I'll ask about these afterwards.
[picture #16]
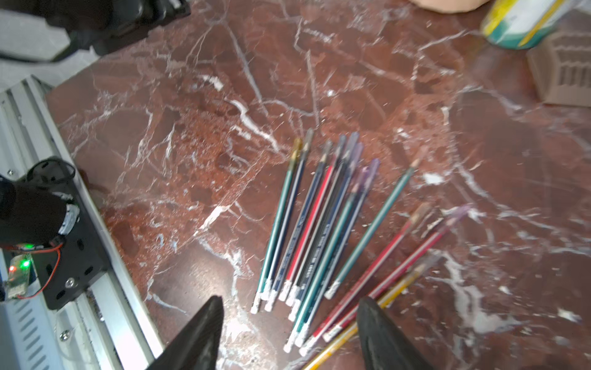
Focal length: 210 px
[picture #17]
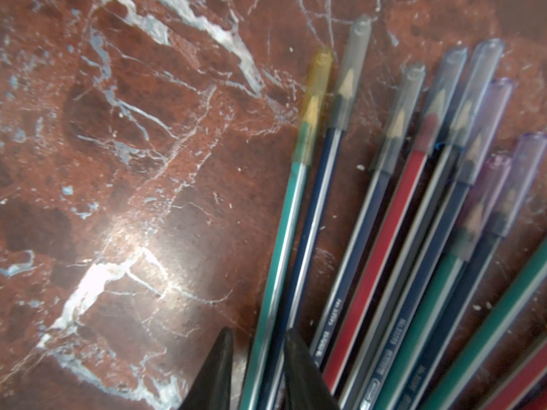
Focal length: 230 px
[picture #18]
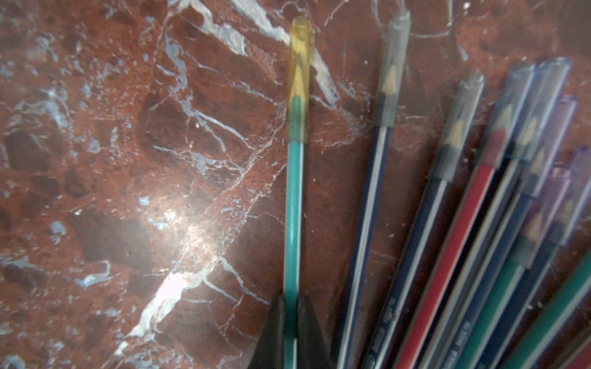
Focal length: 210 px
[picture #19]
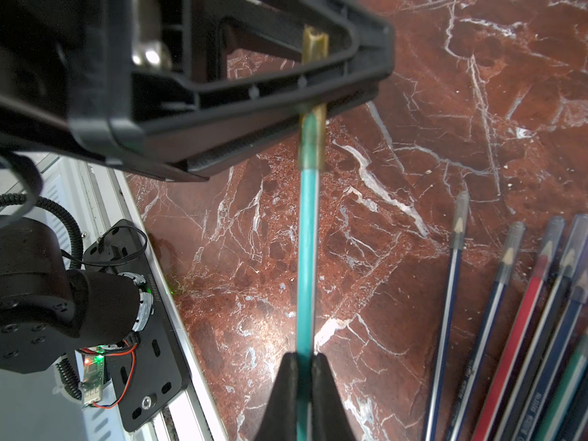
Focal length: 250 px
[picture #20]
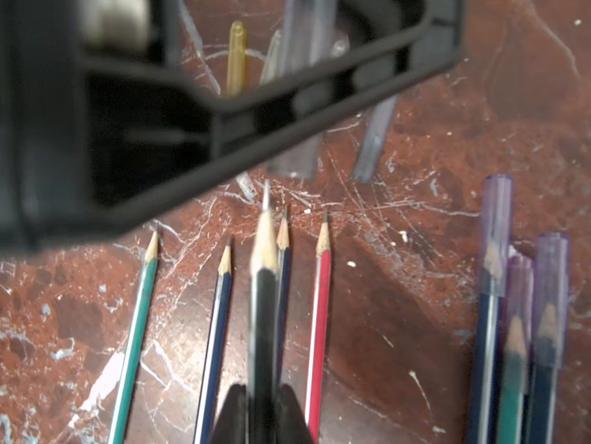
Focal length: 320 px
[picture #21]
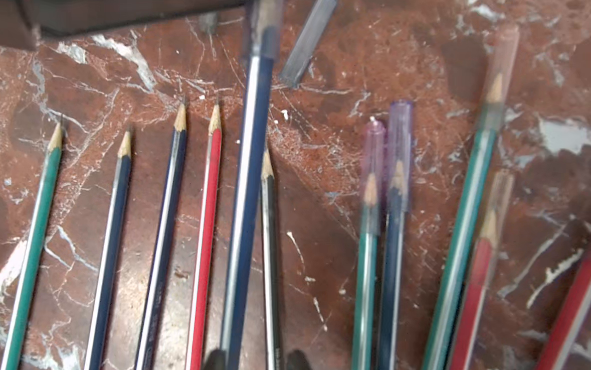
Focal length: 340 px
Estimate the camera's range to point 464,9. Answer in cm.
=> 16.8 cm
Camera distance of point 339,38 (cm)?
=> 16.9 cm
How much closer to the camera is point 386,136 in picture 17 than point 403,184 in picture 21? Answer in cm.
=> 4.5 cm
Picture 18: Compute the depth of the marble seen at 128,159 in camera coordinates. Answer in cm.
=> 9.0 cm
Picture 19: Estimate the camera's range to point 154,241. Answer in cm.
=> 29.6 cm
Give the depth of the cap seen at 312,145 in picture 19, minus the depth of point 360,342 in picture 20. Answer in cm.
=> -6.2 cm
